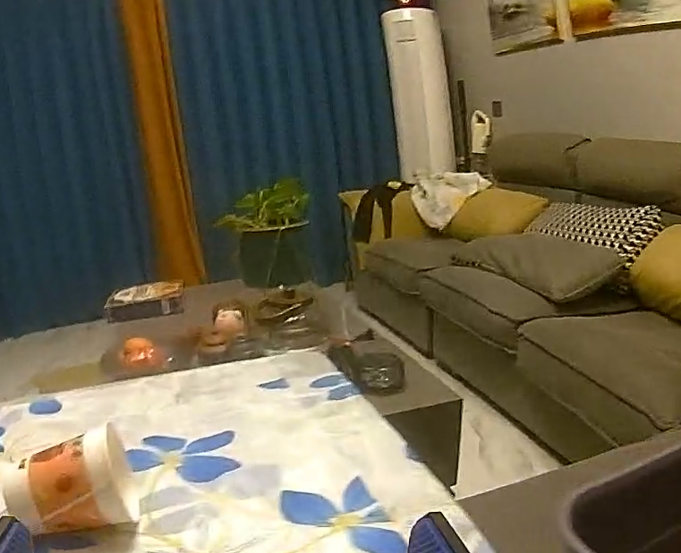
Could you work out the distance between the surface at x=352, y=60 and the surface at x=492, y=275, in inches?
about 78.5 inches
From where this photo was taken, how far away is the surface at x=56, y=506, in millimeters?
about 281 millimeters
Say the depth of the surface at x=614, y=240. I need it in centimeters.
about 171.2 centimeters
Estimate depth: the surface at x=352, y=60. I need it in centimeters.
about 328.9 centimeters
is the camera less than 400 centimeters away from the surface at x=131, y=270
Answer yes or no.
yes
